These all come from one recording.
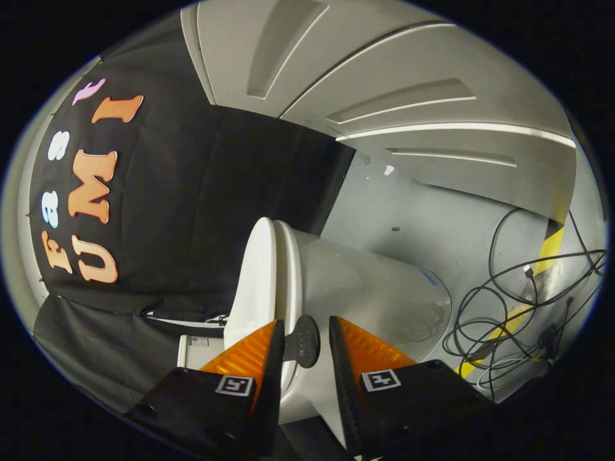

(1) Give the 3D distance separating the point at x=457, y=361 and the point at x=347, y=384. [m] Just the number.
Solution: 0.250
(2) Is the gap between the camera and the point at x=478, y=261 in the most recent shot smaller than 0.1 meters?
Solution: No.
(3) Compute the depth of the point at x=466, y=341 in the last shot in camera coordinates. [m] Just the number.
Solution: 0.176
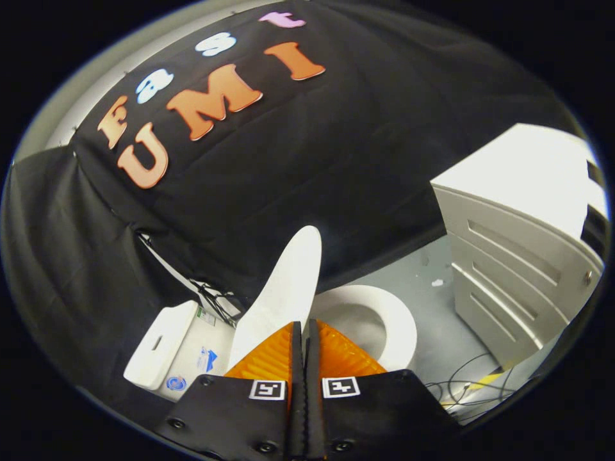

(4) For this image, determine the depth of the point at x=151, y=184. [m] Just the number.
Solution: 0.897
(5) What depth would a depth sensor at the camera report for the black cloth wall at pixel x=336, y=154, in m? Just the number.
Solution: 0.885
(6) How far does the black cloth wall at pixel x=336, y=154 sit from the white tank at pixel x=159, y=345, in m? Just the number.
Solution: 1.039
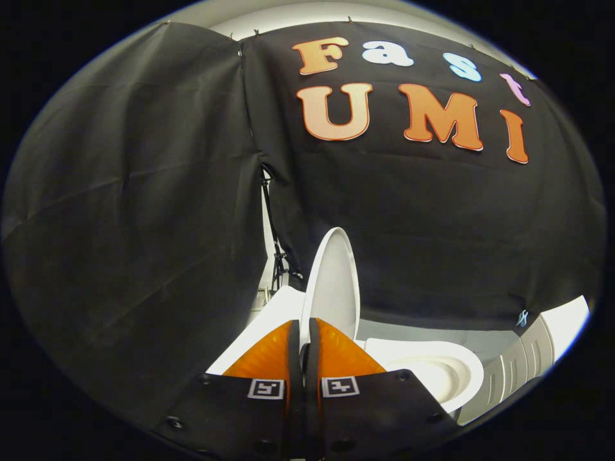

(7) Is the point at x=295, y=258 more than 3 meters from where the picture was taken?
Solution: No.
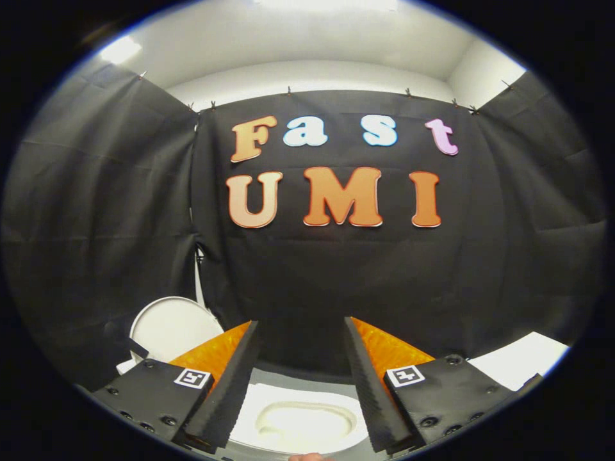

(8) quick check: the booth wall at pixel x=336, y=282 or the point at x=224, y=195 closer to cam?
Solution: booth wall at pixel x=336, y=282
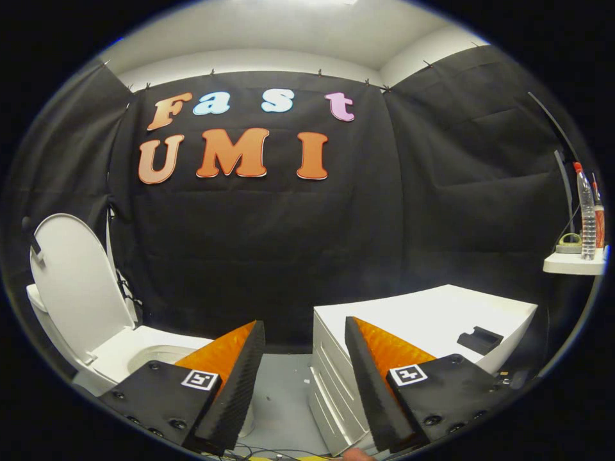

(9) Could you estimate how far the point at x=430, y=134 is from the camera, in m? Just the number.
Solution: 0.963
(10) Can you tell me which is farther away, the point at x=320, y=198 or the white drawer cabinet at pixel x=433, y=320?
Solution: point at x=320, y=198
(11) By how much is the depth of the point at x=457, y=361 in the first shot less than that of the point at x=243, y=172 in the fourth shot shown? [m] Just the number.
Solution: 1.005
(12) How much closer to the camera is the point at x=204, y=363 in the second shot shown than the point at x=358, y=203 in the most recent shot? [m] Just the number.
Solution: 0.753
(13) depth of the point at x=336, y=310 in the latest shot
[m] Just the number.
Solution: 0.481
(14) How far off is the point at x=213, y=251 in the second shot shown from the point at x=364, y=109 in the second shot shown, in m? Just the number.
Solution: 1.200
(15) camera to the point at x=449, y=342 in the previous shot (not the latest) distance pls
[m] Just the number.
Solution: 0.858
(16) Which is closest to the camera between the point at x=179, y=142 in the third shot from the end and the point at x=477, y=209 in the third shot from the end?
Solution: point at x=179, y=142 in the third shot from the end
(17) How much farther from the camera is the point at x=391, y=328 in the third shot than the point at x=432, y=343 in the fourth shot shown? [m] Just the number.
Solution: 0.288
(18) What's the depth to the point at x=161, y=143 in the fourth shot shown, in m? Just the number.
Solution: 0.946
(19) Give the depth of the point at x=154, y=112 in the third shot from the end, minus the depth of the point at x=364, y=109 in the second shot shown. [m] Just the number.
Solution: -0.329
